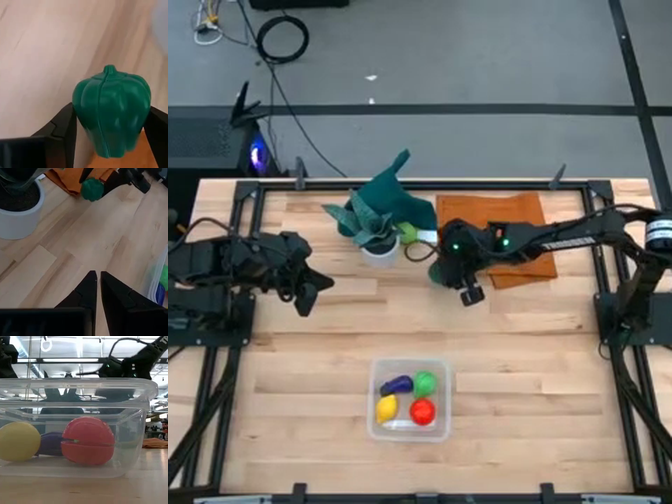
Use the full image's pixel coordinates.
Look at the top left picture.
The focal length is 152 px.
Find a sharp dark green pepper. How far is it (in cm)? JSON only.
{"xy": [111, 109], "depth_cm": 8.1}
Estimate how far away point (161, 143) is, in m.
0.084
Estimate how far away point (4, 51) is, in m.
0.138
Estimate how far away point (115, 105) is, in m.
0.081
